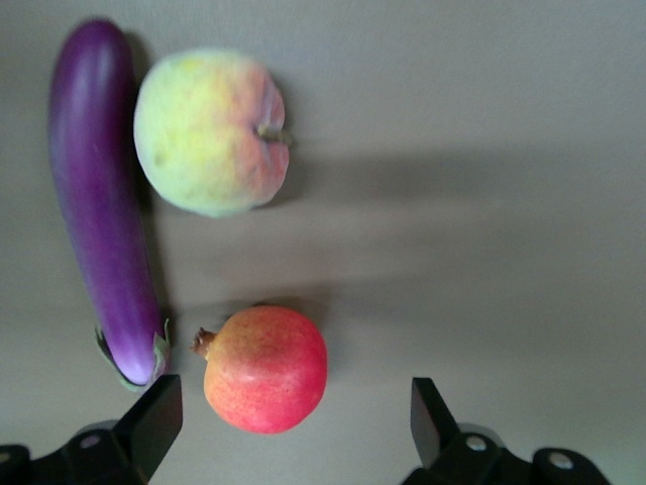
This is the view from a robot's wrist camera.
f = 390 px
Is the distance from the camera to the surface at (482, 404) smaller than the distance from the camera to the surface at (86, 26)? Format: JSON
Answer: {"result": false}
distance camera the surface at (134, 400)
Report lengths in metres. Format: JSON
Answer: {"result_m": 0.300}
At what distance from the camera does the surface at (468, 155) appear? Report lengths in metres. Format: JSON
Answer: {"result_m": 0.240}
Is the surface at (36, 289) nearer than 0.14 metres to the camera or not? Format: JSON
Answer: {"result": false}
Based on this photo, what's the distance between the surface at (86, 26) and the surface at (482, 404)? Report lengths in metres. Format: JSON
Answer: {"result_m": 0.359}
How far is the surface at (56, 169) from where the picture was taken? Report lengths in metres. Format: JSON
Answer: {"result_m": 0.206}
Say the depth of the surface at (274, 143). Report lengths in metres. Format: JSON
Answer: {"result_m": 0.198}
